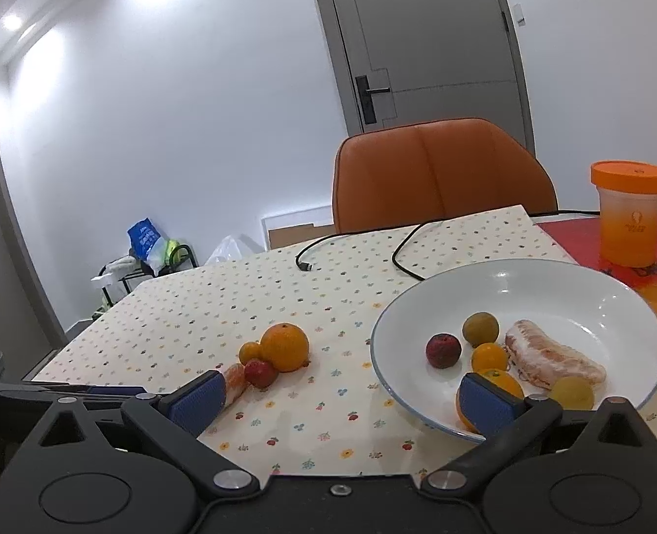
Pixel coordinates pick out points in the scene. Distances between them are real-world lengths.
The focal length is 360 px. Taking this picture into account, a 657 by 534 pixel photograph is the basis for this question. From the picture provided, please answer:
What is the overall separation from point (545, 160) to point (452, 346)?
5.178 ft

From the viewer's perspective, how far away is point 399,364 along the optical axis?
9.08 inches

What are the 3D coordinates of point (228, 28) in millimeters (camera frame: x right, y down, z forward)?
(-509, -1204, 1505)

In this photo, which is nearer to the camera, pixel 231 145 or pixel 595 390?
pixel 595 390

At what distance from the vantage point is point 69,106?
1754 mm

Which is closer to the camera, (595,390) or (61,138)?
(595,390)

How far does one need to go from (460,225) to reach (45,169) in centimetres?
271.0

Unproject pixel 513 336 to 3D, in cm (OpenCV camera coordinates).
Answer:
(12.9, 4.7, 22.8)

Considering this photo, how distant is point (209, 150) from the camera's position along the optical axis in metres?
1.768

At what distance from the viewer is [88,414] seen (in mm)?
69

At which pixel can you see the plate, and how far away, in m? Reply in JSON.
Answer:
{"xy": [575, 282], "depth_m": 0.252}

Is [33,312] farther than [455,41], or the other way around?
[33,312]

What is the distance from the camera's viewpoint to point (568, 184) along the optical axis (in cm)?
123.5

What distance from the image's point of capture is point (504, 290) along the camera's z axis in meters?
0.289

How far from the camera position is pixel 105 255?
2.125 m

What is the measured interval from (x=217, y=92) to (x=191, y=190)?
0.549 meters

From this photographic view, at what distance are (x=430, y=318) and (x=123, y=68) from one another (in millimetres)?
2203

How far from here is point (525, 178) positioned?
0.659 metres
